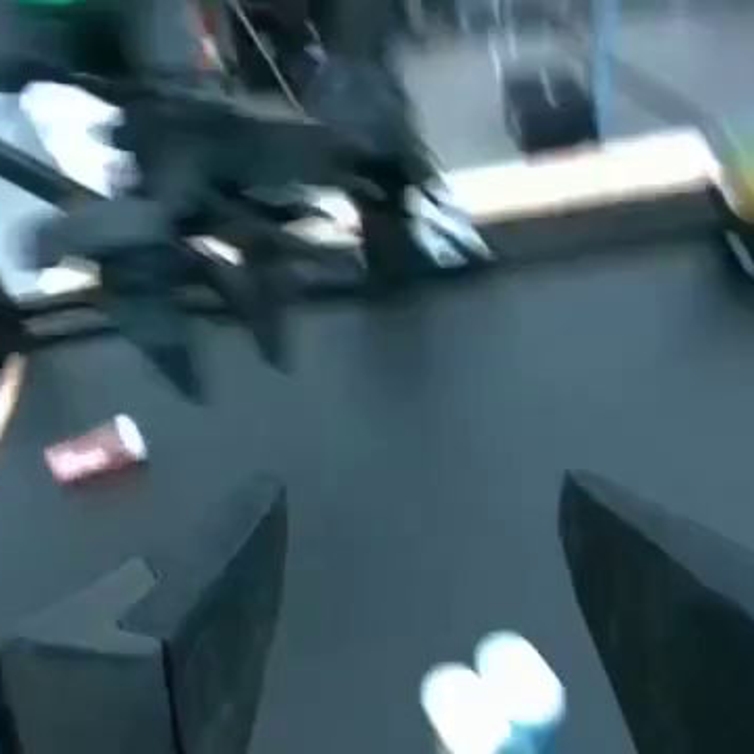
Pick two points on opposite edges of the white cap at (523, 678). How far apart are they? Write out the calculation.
Physical size: about 2.5 cm
Edges: (495, 697), (546, 663)
Apparent size = sqrt((546 - 495)^2 + (697 - 663)^2) = 61 px
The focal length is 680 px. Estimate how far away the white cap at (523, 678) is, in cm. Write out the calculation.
Distance from the camera = focal length * physical size / apparent size = 680 * 2.5 / 61 = 27.9 cm
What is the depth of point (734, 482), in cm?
40.5
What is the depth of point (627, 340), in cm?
51.4
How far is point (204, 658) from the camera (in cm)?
6.6
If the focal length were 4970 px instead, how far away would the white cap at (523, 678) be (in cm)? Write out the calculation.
Distance from the camera = focal length * physical size / apparent size = 4970 * 2.5 / 61 = 203.7 cm
